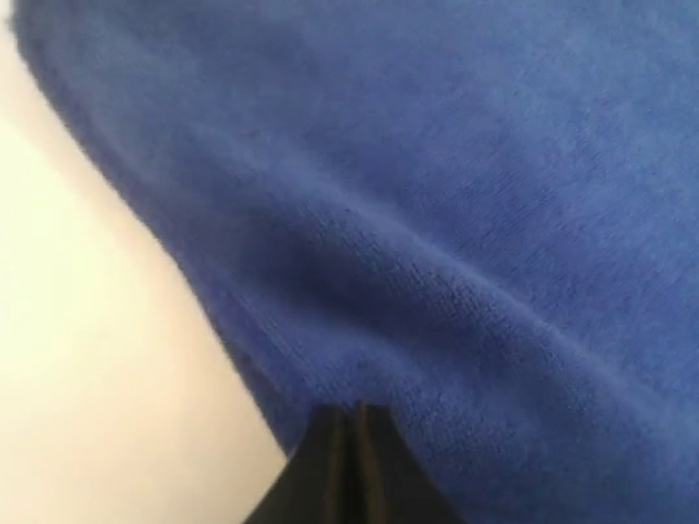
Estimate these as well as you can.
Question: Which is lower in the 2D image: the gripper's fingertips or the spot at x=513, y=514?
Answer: the spot at x=513, y=514

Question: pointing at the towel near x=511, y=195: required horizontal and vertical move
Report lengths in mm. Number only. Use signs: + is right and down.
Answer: +38, -39

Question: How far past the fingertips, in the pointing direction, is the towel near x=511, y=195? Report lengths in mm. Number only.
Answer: 45

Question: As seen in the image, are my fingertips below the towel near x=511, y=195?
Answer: yes

